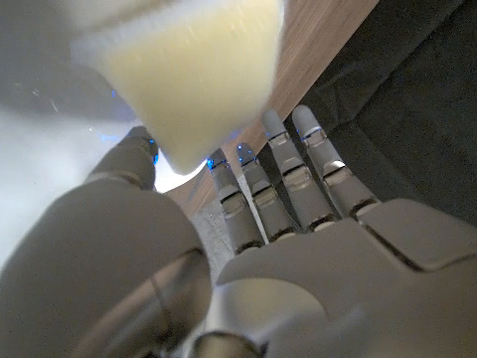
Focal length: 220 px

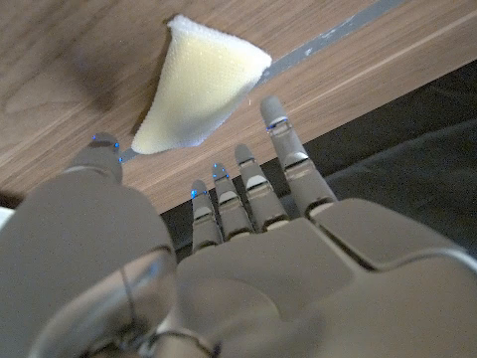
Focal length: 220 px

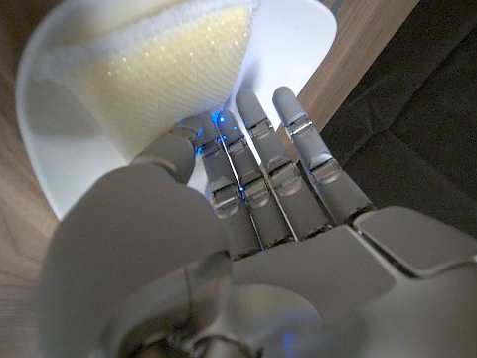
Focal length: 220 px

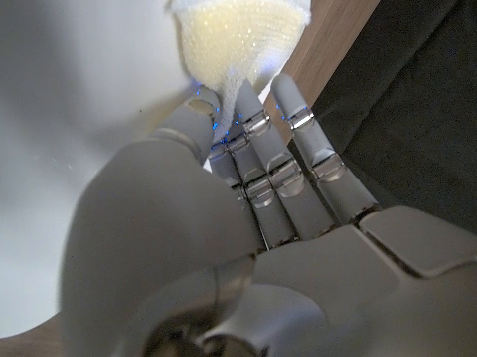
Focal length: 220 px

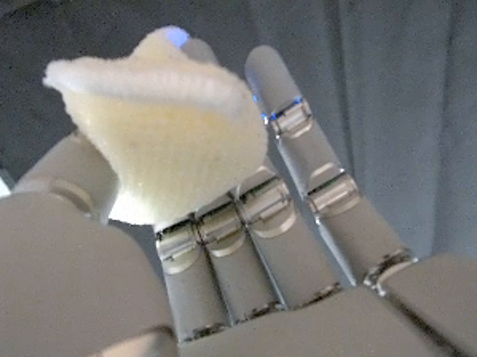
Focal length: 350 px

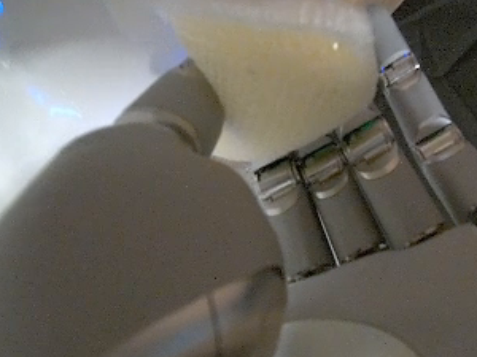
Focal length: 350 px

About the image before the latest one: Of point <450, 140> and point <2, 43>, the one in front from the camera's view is point <450, 140>.
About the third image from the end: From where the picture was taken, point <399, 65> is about 12.4 in away.
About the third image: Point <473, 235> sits 15.9 in from the camera.
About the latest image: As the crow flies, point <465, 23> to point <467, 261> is 16.7 in.
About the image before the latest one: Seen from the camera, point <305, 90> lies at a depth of 18.8 in.
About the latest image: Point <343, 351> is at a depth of 2.3 in.
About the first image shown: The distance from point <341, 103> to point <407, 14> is 5.9 in.
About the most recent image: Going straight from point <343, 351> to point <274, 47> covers 2.6 in.
